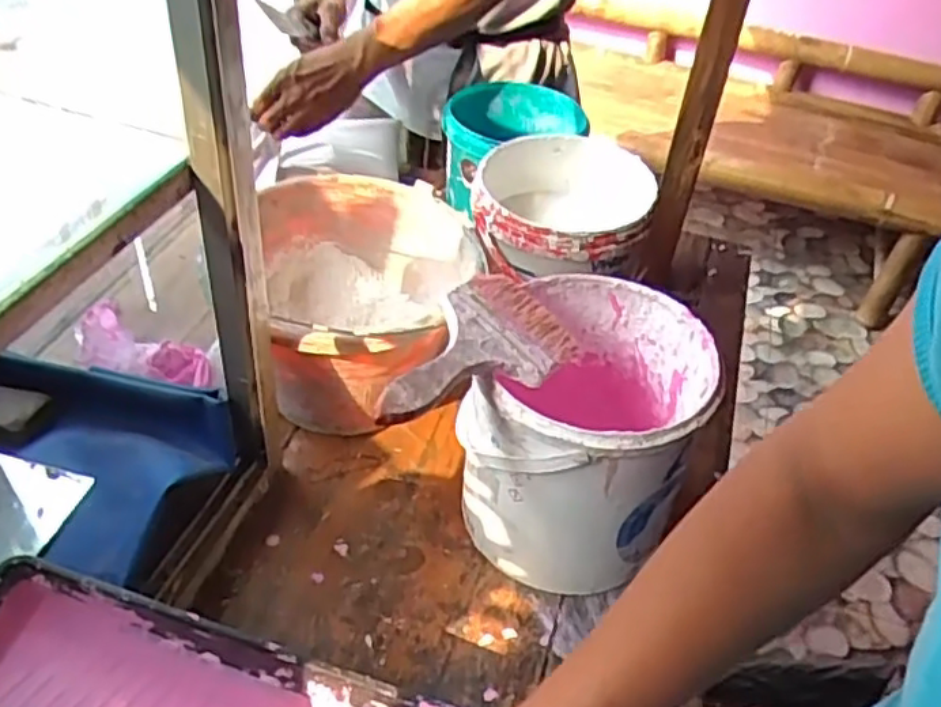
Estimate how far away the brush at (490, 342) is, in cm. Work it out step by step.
Opposite edges: (376, 402), (580, 349)
Actual size across the line of sight ≈ 14.3 cm
Size in pixels = √((580 - 376)² + (402 - 349)²) = 211 px
Focal length ≈ 810 px
Depth = focal length × actual size / size in pixels = 810 × 14.3 / 211 = 54.9 cm
